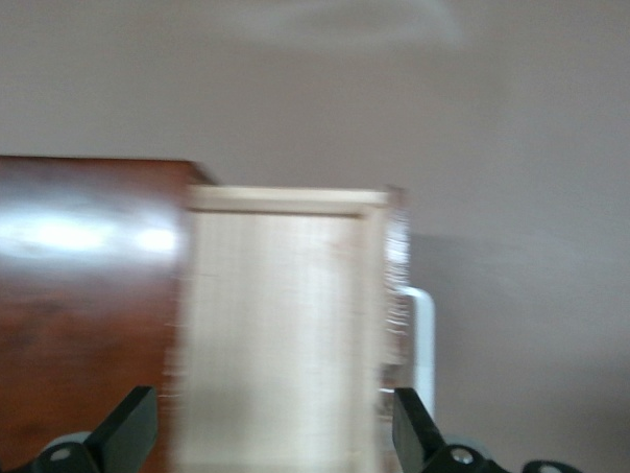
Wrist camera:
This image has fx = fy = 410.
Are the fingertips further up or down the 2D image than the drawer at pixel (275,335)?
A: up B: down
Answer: B
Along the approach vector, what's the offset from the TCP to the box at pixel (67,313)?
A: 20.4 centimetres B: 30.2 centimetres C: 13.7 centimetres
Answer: C
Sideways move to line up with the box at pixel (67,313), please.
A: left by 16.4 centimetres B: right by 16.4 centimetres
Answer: A
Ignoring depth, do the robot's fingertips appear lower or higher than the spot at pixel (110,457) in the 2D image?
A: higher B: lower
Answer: A
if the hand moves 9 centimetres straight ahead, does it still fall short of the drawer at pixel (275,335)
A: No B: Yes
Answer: B
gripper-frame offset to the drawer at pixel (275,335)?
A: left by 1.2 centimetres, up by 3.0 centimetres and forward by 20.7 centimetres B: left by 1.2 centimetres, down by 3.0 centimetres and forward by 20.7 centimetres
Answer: B
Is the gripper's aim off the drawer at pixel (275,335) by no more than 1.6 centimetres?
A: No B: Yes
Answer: A
